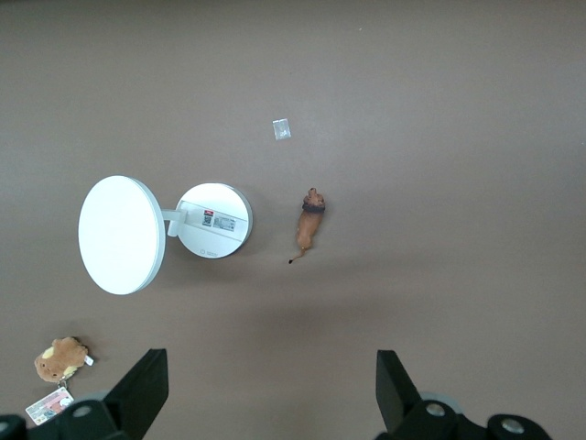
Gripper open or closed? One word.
Open
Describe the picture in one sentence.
Two black gripper fingers reach over a plain grey-brown surface holding a white object with two round discs, a small brown animal figurine, a small pale square and a tan plush toy with a tag.
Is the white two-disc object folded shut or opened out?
Opened out
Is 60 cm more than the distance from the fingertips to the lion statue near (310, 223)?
Yep.
